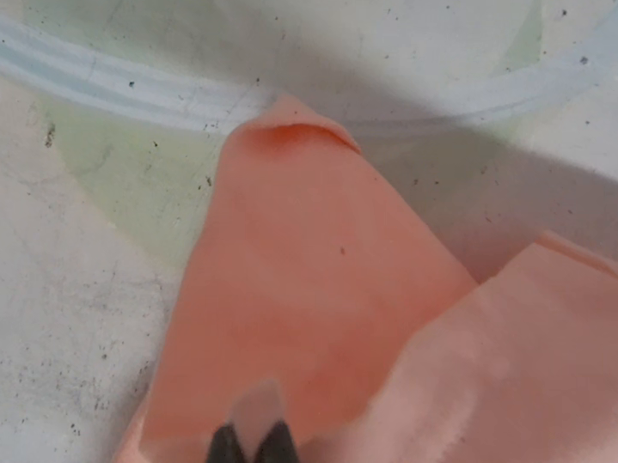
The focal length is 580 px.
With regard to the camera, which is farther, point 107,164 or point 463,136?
point 463,136

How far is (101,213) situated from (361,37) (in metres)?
0.114

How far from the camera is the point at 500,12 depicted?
0.225 m

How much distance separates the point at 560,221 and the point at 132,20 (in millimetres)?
181

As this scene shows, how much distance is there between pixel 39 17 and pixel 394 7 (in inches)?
5.18

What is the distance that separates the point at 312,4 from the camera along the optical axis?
0.210m

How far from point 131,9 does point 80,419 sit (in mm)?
140

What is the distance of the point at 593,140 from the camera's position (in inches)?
9.43

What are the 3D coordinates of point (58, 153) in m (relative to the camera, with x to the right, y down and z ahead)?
(-0.091, -0.027, 0.199)

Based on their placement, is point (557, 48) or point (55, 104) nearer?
point (55, 104)

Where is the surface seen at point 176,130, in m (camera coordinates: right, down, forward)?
(-0.050, -0.035, 0.206)

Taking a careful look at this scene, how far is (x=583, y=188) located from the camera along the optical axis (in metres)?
0.241

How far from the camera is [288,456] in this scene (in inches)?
3.53

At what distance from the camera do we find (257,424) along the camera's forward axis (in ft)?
0.315

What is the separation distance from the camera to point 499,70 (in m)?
0.228

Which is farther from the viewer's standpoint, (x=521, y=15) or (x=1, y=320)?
(x=521, y=15)

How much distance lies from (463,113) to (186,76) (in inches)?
4.23

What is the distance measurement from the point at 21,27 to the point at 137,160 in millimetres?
61

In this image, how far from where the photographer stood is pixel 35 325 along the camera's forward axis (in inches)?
8.13

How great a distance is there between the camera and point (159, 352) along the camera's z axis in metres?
0.217

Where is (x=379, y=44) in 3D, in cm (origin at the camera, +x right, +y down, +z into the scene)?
(2.6, -6.8, 21.7)
